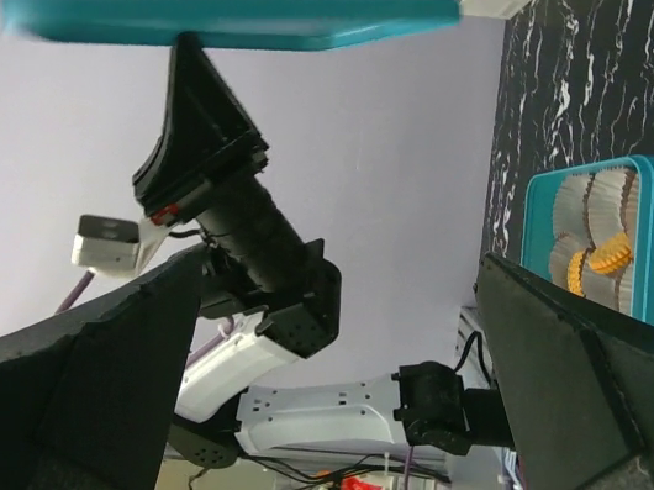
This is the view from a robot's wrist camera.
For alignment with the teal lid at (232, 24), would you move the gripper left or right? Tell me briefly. In this image, the teal lid at (232, 24) sits on the gripper's left.
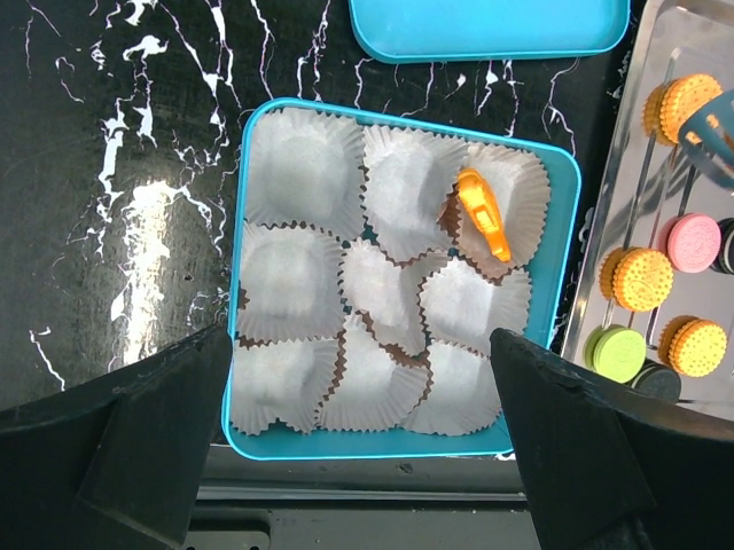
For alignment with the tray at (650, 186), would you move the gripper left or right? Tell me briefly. In this image, the tray at (650, 186) sits on the gripper's right.
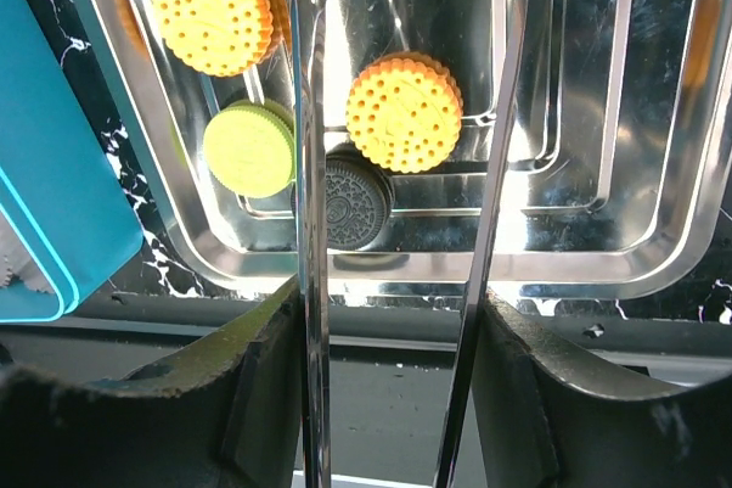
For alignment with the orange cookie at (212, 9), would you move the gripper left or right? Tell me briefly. In this image, the orange cookie at (212, 9) sits on the gripper's left.
